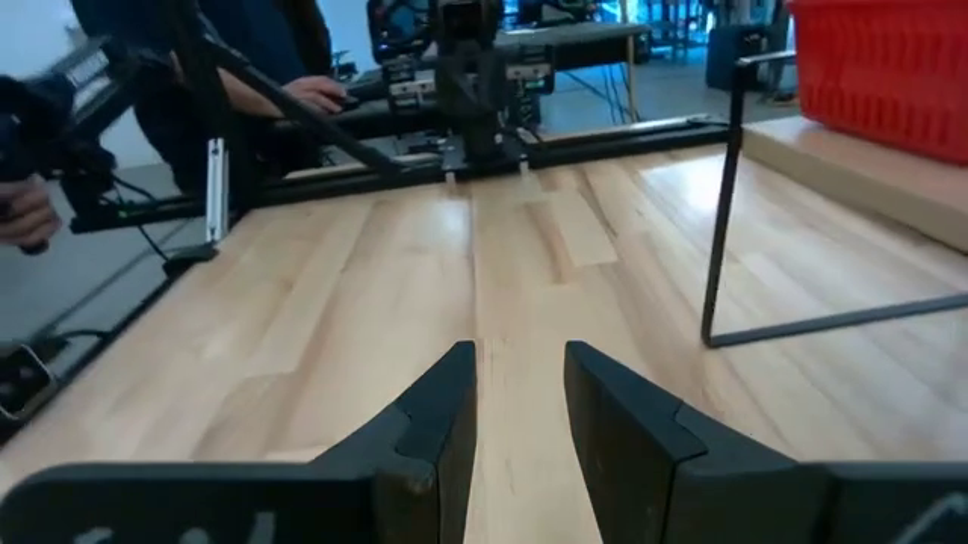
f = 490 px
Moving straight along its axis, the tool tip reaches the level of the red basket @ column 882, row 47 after 117 mm.
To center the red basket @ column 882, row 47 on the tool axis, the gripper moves 148 mm to the right and 73 mm up.
